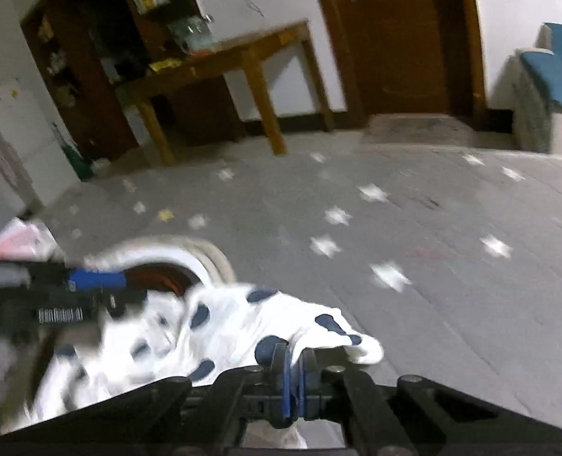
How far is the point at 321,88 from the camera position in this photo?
2.143 m

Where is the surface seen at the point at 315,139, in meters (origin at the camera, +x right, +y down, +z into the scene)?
(0.226, -0.594, 2.264)

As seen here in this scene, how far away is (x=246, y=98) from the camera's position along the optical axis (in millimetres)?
2431

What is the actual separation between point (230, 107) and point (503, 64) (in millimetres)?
1903

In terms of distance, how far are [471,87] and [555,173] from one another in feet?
6.491

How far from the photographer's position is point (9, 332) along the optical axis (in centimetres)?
18.1

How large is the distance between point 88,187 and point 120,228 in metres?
0.342

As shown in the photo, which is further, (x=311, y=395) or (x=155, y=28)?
(x=155, y=28)

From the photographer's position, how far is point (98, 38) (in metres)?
3.168

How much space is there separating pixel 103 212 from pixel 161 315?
367 mm

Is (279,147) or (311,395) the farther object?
(279,147)

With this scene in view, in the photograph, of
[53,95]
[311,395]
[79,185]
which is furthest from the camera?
[53,95]

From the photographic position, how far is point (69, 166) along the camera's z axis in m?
3.149

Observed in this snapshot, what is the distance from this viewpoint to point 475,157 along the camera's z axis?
376 mm

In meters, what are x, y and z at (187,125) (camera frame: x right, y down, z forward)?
(-0.793, -0.892, 2.826)

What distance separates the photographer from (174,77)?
1.570 meters

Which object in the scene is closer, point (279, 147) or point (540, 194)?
point (540, 194)

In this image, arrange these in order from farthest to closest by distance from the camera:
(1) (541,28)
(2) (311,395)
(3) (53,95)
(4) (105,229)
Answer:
(3) (53,95) → (1) (541,28) → (4) (105,229) → (2) (311,395)

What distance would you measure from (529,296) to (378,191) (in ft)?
0.654

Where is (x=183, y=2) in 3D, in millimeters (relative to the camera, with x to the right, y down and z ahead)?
(-747, -1751, 2198)

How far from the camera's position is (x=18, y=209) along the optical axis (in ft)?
9.609

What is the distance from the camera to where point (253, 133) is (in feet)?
8.582

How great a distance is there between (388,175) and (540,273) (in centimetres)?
21.0
